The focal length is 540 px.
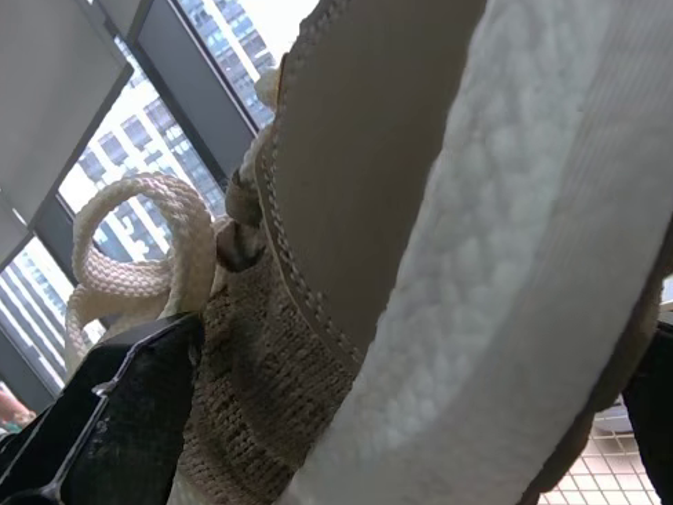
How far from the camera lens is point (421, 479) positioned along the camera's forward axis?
0.073 m

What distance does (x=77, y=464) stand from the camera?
0.063 m

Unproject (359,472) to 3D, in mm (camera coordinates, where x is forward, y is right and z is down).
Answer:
(79, 3, 33)

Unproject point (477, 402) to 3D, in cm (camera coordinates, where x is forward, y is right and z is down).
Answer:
(6.6, 1.7, 1.9)

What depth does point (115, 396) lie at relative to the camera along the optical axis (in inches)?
2.80

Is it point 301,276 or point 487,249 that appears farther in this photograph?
point 301,276

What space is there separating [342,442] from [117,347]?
3.7 cm

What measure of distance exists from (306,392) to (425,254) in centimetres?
4.1

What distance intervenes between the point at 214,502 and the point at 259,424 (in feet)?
0.069

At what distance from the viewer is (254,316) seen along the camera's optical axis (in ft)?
0.345

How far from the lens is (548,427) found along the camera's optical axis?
2.68 inches

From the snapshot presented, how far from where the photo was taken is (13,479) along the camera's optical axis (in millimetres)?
60

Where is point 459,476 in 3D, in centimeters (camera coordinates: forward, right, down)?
(7.1, 1.7, 3.0)

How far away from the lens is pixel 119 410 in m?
0.071

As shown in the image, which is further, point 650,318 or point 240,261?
point 240,261

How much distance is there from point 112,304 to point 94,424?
5.7 cm

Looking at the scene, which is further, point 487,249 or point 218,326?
point 218,326

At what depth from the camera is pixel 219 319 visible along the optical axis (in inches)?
4.31

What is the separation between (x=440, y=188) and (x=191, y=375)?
0.052 meters

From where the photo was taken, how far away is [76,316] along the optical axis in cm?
12.2

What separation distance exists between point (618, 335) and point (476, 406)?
0.019 m
